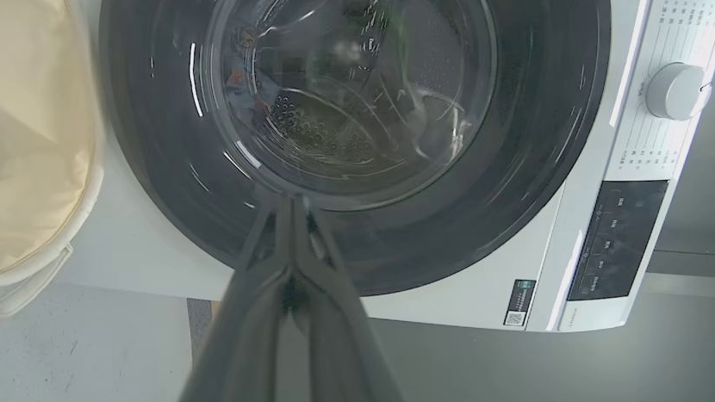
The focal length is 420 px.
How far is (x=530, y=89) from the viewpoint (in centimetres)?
41.7

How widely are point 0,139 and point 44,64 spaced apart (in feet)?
0.329

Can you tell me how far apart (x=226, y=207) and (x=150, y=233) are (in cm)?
13.7

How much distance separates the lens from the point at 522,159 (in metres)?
0.436

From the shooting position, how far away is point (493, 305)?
53.1 cm

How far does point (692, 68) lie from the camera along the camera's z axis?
1.365ft

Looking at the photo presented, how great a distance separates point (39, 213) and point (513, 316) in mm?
528

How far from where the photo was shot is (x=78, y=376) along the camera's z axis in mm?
843

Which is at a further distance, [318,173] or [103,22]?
[318,173]

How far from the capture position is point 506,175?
1.463 ft

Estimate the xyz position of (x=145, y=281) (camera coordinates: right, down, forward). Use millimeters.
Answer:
(-288, 110, 557)

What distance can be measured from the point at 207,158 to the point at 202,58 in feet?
0.368

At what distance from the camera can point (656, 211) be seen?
1.592 ft

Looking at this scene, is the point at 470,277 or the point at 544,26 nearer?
the point at 544,26

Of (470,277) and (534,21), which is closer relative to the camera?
(534,21)

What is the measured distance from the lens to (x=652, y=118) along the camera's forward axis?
0.445m

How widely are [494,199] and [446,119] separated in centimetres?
9.7

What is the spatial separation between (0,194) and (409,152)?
1.400 ft

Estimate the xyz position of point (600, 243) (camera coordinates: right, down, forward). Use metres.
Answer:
(0.263, 0.045, 0.502)

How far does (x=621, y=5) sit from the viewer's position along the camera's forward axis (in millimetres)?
398

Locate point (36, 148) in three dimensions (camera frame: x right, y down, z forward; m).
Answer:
(-0.352, -0.055, 0.419)
